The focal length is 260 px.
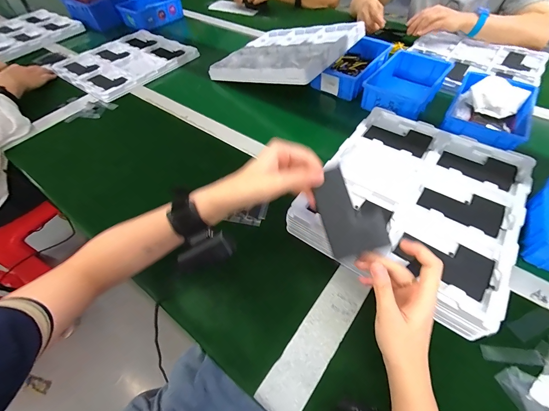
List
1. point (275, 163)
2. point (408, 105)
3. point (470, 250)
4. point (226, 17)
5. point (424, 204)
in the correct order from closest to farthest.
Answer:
point (275, 163), point (470, 250), point (424, 204), point (408, 105), point (226, 17)

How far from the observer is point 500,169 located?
41.6 cm

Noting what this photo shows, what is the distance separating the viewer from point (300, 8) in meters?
1.021

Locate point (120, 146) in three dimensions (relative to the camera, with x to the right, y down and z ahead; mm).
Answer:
(-398, -152, 691)

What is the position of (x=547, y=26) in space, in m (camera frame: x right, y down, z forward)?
(0.709, -0.464, 0.667)

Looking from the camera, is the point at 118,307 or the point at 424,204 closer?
the point at 424,204

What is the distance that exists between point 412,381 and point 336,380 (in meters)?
0.086

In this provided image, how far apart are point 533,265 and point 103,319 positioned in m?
1.319

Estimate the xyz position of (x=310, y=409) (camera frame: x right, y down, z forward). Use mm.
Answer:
(39, 222, 286)

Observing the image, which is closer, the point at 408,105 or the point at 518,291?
the point at 518,291

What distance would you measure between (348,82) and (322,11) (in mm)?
648

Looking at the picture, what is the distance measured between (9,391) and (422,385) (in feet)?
1.173

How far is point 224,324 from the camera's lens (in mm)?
366

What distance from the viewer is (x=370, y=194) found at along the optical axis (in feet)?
1.294

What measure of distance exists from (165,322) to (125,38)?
1054 mm

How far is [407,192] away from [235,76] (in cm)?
50.7

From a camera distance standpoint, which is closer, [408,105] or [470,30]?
[408,105]

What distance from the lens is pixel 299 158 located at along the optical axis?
0.296m

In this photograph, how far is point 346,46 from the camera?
1.962 ft

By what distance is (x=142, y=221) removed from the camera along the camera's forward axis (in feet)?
1.055

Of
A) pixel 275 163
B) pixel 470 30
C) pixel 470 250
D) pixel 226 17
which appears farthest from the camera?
pixel 226 17

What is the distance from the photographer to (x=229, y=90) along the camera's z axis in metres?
0.708

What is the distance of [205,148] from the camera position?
0.735 metres
